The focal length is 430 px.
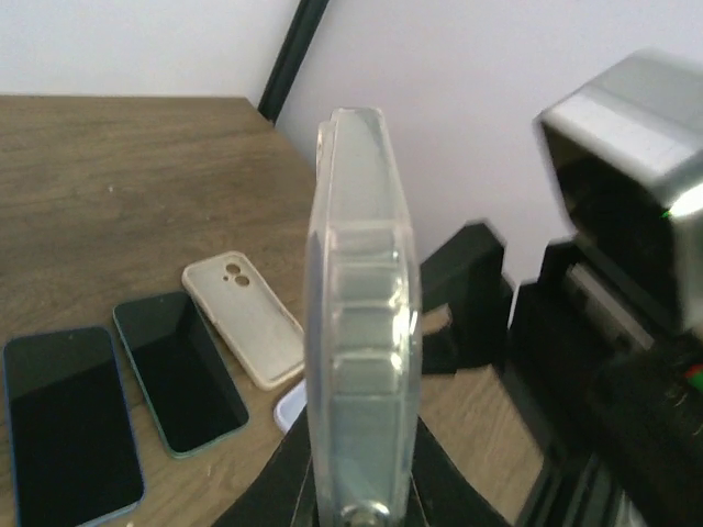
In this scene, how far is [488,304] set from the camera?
0.537ft

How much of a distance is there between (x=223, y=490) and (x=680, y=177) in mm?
356

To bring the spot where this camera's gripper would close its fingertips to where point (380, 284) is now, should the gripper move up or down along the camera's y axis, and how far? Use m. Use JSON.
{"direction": "up", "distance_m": 0.033}

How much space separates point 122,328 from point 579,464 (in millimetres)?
351

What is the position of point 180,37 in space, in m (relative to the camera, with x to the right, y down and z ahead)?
(-0.234, -0.306, 0.569)

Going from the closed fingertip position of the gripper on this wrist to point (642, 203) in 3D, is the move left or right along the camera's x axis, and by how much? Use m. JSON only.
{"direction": "right", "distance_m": 0.054}

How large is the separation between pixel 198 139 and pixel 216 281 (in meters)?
0.250

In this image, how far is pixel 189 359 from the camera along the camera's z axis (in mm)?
376

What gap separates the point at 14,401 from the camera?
29.6 centimetres

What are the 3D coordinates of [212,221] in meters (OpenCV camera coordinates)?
(-0.169, -0.054, 0.507)

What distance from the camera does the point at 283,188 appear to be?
2.022 feet

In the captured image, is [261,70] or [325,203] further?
[261,70]

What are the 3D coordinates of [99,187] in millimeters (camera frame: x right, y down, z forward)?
(-276, -86, 459)

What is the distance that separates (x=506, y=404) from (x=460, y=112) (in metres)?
0.388

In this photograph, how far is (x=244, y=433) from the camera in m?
0.366

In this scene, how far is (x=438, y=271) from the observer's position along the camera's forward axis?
0.496 feet

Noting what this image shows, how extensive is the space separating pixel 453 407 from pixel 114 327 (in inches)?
14.40

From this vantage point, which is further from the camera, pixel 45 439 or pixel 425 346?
pixel 45 439

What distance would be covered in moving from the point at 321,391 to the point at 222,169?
0.573 meters

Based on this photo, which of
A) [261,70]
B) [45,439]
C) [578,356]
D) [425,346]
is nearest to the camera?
[578,356]

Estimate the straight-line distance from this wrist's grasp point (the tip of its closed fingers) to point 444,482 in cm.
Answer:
4.0

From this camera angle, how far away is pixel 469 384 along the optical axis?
0.540m

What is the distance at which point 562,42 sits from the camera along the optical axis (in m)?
0.480

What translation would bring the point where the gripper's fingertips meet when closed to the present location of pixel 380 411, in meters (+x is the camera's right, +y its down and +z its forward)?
(0.002, -0.017, -0.044)

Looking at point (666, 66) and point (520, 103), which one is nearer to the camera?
point (666, 66)

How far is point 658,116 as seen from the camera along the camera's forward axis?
3.08 inches

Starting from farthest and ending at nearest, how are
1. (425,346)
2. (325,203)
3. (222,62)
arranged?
(222,62)
(425,346)
(325,203)
